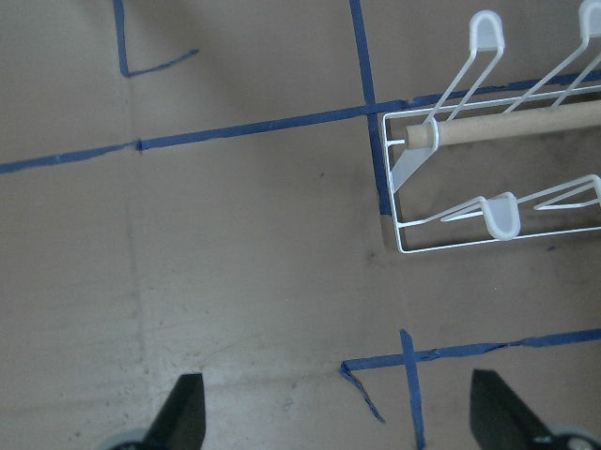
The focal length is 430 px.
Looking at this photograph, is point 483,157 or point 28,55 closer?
point 483,157

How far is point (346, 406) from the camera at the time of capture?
40.5 cm

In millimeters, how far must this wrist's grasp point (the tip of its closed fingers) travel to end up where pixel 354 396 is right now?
269

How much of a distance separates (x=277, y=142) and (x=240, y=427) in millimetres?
277

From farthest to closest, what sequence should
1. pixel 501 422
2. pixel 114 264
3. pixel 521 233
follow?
pixel 114 264, pixel 521 233, pixel 501 422

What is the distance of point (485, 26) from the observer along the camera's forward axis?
0.853ft

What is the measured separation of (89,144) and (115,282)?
0.468ft

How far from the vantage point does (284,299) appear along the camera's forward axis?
41.6 cm

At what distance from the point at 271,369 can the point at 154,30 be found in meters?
0.360

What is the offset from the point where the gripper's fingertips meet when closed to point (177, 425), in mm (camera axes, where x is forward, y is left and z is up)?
(-44, 45, 6)

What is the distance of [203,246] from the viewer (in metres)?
0.425

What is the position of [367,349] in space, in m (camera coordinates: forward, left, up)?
(0.407, -0.058, -0.119)

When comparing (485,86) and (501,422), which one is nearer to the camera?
(501,422)

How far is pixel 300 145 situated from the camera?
0.425 m

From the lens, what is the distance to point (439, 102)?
1.339ft

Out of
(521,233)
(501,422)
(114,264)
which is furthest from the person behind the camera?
(114,264)

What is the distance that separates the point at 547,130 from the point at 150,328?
0.372m

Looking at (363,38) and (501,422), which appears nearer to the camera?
(501,422)

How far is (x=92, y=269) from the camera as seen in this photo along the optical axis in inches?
16.98

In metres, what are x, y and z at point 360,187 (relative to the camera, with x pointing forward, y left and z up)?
(0.418, -0.052, 0.033)

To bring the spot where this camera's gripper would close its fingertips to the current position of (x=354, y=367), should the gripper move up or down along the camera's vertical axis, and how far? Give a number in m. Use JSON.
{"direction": "down", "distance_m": 0.076}

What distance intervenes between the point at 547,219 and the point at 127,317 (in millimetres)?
411

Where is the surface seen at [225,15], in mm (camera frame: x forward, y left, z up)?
(440, 81, 210)

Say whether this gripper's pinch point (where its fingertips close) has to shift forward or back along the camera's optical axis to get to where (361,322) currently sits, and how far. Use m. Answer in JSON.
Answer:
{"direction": "forward", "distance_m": 0.250}

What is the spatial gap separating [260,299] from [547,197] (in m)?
0.287

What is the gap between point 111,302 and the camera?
1.403ft

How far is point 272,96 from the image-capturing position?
0.431 meters
